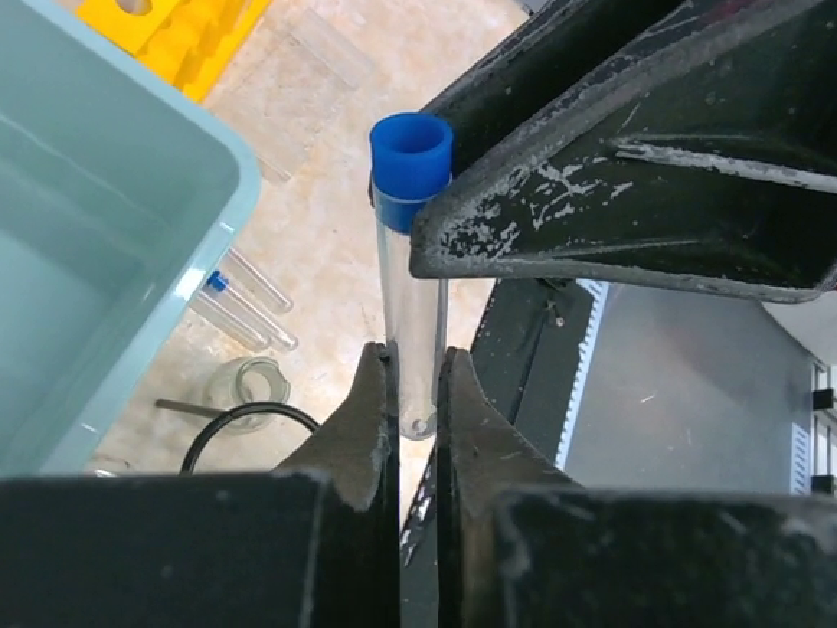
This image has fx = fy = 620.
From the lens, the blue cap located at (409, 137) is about ten centimetres away.
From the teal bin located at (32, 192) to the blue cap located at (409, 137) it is thirty-nine centimetres.
